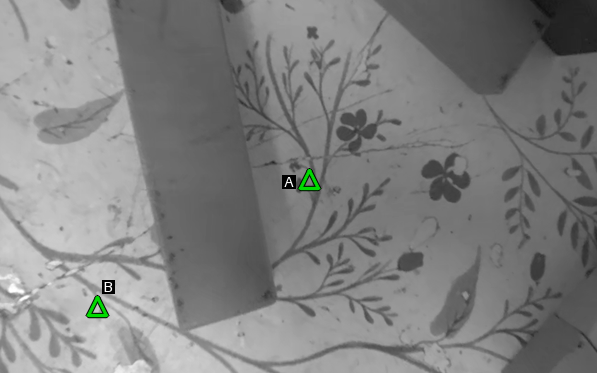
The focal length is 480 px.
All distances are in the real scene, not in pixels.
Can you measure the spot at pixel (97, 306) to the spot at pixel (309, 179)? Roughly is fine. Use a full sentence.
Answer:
Taking depth into account, the spot at pixel (97, 306) and the spot at pixel (309, 179) are 0.07m apart.
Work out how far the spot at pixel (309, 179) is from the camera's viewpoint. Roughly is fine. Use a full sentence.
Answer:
The spot at pixel (309, 179) appears at a camera distance of 0.15m.
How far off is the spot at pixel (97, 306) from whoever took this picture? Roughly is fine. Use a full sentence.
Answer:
The spot at pixel (97, 306) appears at a camera distance of 0.15m.
